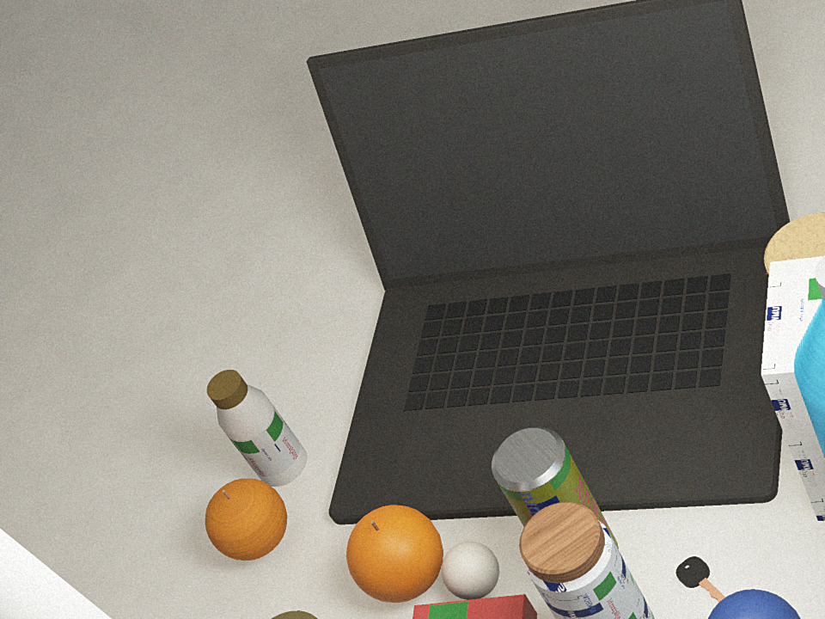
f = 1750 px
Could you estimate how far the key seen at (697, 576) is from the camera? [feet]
4.0 feet.
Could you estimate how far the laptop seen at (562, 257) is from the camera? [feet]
4.8 feet.
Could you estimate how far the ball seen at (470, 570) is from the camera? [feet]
4.2 feet.
